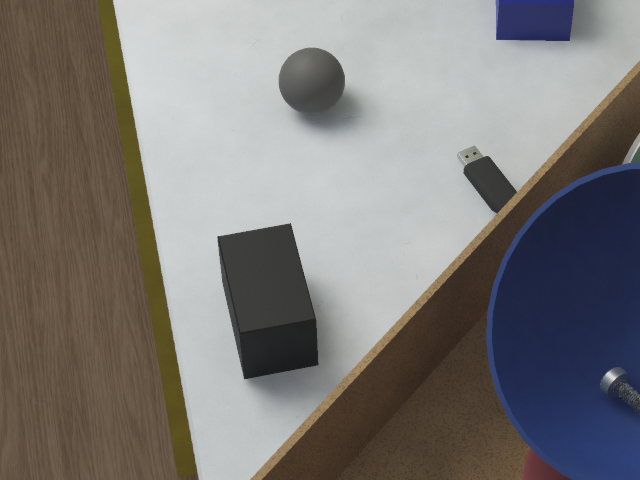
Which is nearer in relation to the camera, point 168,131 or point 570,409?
point 570,409

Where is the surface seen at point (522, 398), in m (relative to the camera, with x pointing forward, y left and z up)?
(0.870, -0.099, -0.078)

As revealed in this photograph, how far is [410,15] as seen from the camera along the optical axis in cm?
111.8

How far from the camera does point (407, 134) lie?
1055 millimetres

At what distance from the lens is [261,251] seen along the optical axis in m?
0.95

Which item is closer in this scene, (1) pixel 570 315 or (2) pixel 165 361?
(1) pixel 570 315

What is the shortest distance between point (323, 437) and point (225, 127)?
265 millimetres

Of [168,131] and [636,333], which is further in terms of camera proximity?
[168,131]

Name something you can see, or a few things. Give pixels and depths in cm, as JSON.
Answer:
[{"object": "ball", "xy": [311, 80], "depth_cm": 103.7}, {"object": "box", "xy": [268, 301], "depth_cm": 92.8}]

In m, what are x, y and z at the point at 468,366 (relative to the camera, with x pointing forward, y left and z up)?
(0.947, -0.079, -0.068)

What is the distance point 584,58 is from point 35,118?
3.921 feet

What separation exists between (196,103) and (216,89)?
0.64 inches

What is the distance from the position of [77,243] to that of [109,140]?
160 millimetres

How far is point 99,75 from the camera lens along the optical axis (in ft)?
7.26

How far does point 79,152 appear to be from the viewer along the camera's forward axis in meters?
2.13

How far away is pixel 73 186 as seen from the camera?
2.10 meters

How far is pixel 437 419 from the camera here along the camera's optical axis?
92.7cm

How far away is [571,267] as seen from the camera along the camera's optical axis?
0.89m
